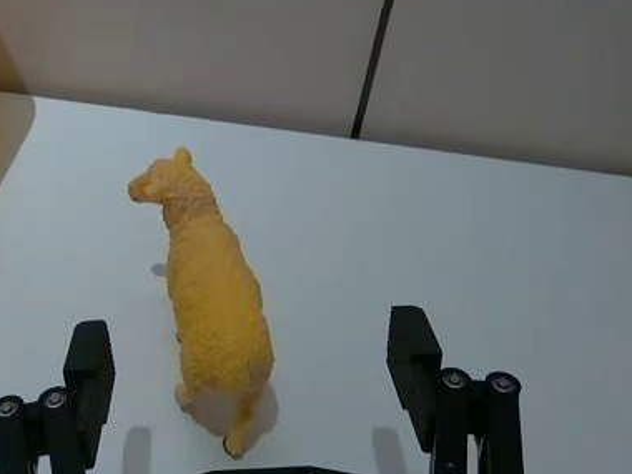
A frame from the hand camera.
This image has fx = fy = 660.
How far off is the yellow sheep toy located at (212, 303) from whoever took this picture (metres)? It's roughly 0.193 metres from the lens.
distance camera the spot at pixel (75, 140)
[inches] 12.1 inches or so.
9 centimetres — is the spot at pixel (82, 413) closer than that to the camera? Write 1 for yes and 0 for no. 0
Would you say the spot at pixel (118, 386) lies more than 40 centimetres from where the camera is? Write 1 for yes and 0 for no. 0
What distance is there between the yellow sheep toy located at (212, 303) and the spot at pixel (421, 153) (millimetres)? Around 193 millimetres.
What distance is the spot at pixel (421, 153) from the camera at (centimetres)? About 35.4 centimetres from the camera.
